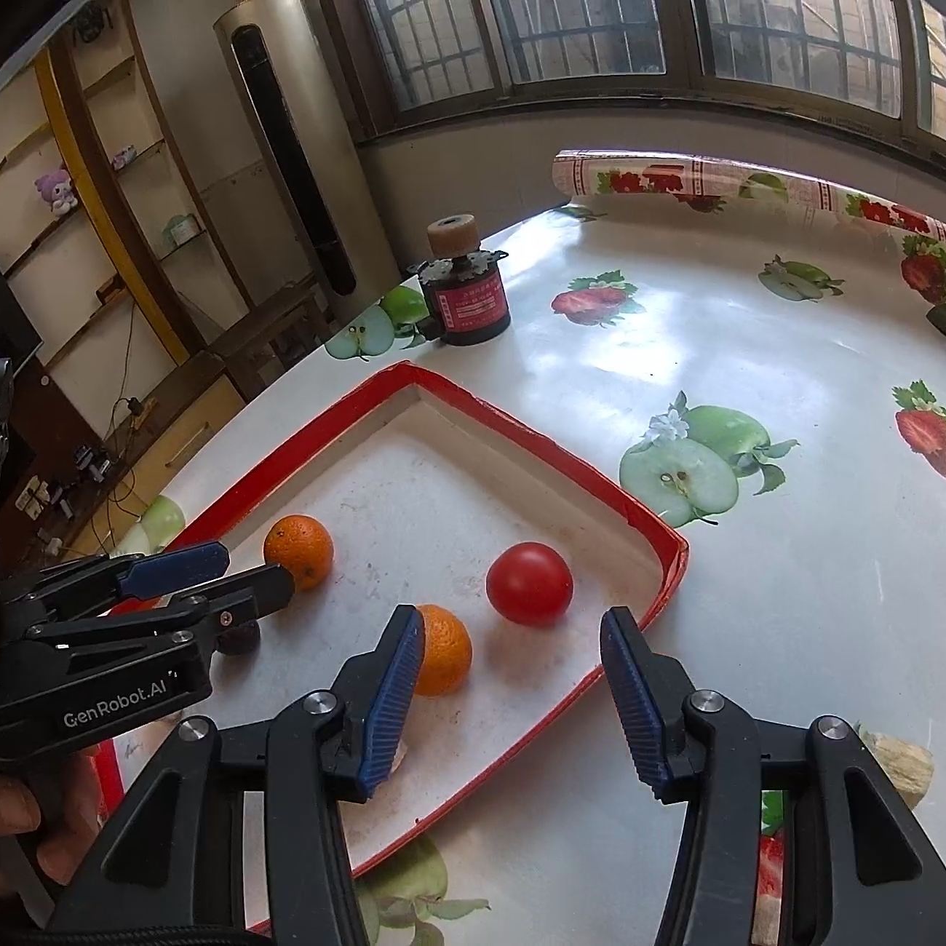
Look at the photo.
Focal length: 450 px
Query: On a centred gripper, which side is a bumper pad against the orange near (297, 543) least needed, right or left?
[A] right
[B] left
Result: [A] right
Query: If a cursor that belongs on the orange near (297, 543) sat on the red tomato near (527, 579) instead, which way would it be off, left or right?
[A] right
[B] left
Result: [A] right
